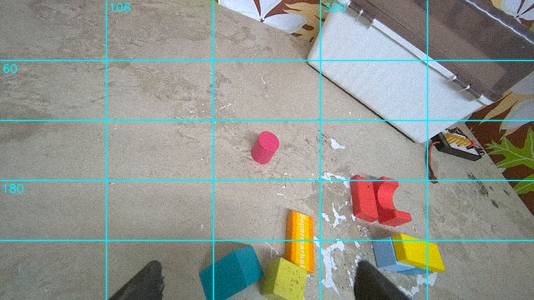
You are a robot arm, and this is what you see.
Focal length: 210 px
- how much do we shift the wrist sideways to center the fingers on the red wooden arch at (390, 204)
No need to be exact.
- Right 20 centimetres
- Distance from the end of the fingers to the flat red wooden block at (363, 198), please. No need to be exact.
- 25 centimetres
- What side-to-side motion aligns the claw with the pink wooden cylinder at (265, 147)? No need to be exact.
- Right 1 centimetre
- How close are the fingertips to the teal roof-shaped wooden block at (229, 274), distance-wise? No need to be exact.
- 10 centimetres
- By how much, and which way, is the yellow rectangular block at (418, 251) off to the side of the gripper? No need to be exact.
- Right 19 centimetres
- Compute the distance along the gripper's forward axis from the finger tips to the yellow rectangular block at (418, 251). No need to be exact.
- 11 centimetres
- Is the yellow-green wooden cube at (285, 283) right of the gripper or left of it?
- Right
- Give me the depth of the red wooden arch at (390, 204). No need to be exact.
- 32 centimetres
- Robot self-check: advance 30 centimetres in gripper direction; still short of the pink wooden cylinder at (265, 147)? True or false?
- False
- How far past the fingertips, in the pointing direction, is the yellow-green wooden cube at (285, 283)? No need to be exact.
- 6 centimetres
